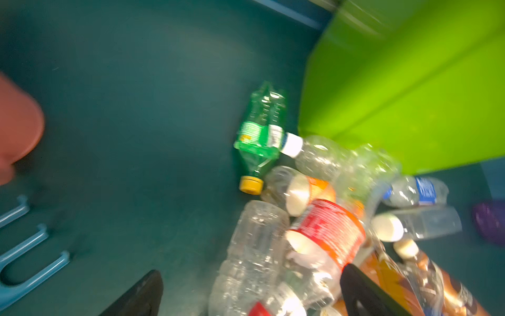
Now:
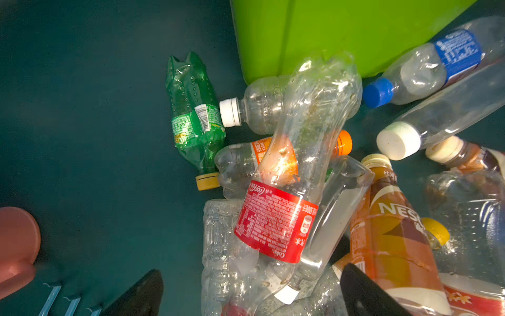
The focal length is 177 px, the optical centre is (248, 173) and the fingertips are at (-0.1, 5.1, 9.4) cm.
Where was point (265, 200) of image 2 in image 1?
[338, 217]
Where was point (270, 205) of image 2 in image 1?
[342, 221]
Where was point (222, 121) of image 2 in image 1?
[283, 146]
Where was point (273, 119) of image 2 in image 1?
[324, 168]
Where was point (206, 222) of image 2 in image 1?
[250, 217]
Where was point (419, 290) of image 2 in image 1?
out of view
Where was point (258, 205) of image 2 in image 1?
[330, 217]
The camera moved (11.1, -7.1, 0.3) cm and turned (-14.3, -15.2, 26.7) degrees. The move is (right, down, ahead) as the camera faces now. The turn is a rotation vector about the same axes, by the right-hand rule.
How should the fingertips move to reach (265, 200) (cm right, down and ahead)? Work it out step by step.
Same point in image 1: (338, 217)
Lens distortion: small
Without the rotation = (338, 217) rotated by (14.3, 15.2, -26.7) degrees = (409, 111)
Parallax in x = 409 - 265 = 144 px
Pixels from centre = 409 - 248 = 161 px
Depth = (focal length * move right - pixels from centre * move ahead) / parallax = (177 * 11.1 - 161 * 0.3) / 144 = (1964.7 - 48.3) / 144 = 1916.4 / 144 = 13.3 cm
Right of the camera = (x - centre x) * depth / focal length = (265 - 248) * 13.3 / 177 = 1.3 cm
Down from the camera = (y - centre y) * depth / focal length = (200 - 173) * 13.3 / 177 = 2.0 cm
Offset = (right, down, depth) - fingertips = (1.3, 2.0, 13.3) - (-0.1, 5.1, 9.4) = (1.4, -3.1, 3.9) cm
Would the fingertips close on that exact spot? no
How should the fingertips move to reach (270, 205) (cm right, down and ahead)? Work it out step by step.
Same point in image 1: (342, 221)
Lens distortion: small
Without the rotation = (342, 221) rotated by (14.3, 15.2, -26.7) degrees = (416, 113)
Parallax in x = 416 - 270 = 146 px
Pixels from centre = 416 - 248 = 168 px
Depth = (focal length * move right - pixels from centre * move ahead) / parallax = (177 * 11.1 - 168 * 0.3) / 146 = (1964.7 - 50.4) / 146 = 1914.3 / 146 = 13.1 cm
Right of the camera ~ 1.6 cm
Down from the camera ~ 2.2 cm
Offset = (right, down, depth) - fingertips = (1.6, 2.2, 13.1) - (-0.1, 5.1, 9.4) = (1.7, -2.9, 3.7) cm
Would the fingertips close on that exact spot? no
